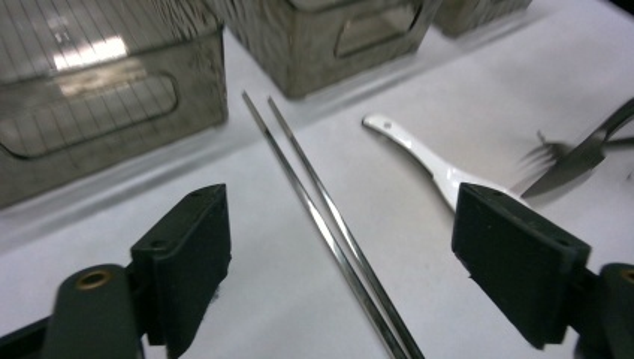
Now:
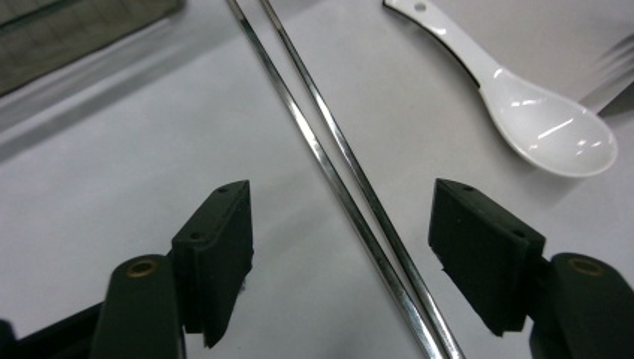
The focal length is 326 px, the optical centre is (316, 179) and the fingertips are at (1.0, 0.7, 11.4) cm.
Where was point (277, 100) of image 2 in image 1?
[287, 183]
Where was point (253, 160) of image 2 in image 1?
[267, 223]
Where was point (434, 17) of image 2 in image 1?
[397, 131]
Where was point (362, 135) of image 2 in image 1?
[350, 208]
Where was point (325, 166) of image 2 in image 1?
[323, 231]
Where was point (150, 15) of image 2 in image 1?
[201, 125]
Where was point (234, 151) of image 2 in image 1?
[253, 217]
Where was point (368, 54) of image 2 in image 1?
[353, 154]
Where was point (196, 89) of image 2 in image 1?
[230, 173]
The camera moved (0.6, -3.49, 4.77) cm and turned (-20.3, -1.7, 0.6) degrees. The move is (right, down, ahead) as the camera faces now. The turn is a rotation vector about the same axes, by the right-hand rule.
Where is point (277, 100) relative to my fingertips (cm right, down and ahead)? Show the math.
Match in image 1: (287, 183)
Lens distortion: small
Corrected for the turn = (287, 183) rotated by (20.3, 1.7, -0.6) degrees = (295, 63)
Shift in y = 63 - 100 = -37 px
Pixels from centre = 63 - 179 = -116 px
Depth = (focal length · move down - pixels from centre · move ahead) / shift = (326 · (-3.49) - (-116) · 4.77) / (-37) = (-1137.74 - (-553.32)) / (-37) = -584.42 / (-37) = 15.8 cm
Right of the camera = (x - centre x) · depth / focal length = (277 - 316) · 15.8 / 326 = -1.9 cm
Down from the camera = (y - centre y) · depth / focal length = (100 - 179) · 15.8 / 326 = -3.8 cm
From the fingertips = (right, down, depth) - fingertips = (-1.9, -3.8, 15.8) - (1.0, 0.7, 11.4) = (-2.9, -4.5, 4.4) cm
Between the fingers? no
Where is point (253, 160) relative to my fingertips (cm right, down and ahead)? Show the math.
Match in image 1: (267, 223)
Lens distortion: small
Corrected for the turn = (267, 223) rotated by (20.3, 1.7, -0.6) degrees = (276, 107)
Shift in y = 107 - 160 = -53 px
Pixels from centre = 107 - 179 = -72 px
Depth = (focal length · move down - pixels from centre · move ahead) / shift = (326 · (-3.49) - (-72) · 4.77) / (-53) = (-1137.74 - (-343.44)) / (-53) = -794.3 / (-53) = 15.0 cm
Right of the camera = (x - centre x) · depth / focal length = (253 - 316) · 15.0 / 326 = -2.9 cm
Down from the camera = (y - centre y) · depth / focal length = (160 - 179) · 15.0 / 326 = -0.9 cm
From the fingertips = (right, down, depth) - fingertips = (-2.9, -0.9, 15.0) - (1.0, 0.7, 11.4) = (-3.9, -1.6, 3.6) cm
Between the fingers? no
